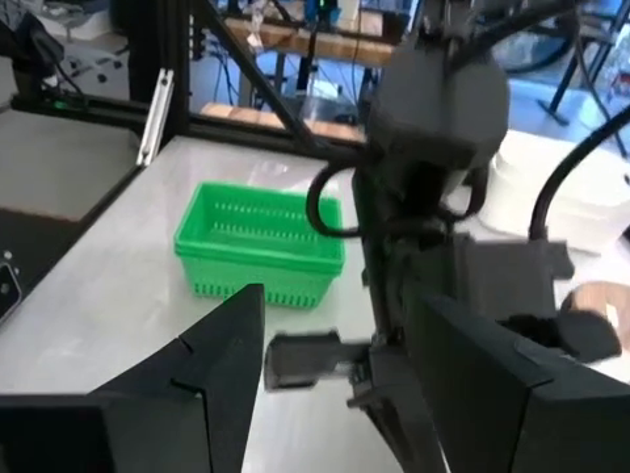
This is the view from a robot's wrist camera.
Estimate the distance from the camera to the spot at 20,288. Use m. 0.359 m
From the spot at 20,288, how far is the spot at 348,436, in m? 0.300 m
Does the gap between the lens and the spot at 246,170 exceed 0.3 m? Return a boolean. True
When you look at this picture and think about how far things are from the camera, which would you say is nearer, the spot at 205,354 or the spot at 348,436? The spot at 205,354
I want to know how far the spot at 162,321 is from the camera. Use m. 0.379 m
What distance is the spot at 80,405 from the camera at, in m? 0.034 m
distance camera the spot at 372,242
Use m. 0.240 m
